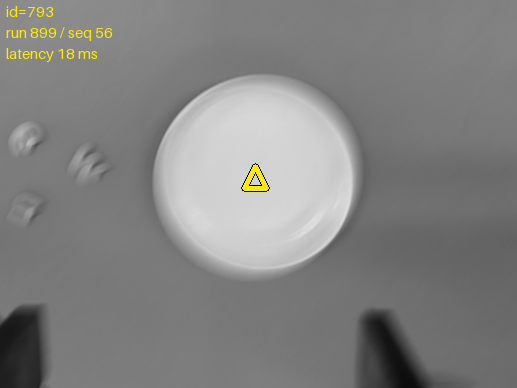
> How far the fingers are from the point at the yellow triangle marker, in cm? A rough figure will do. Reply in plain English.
The point at the yellow triangle marker sits 39 centimetres from the gripper's fingertips.
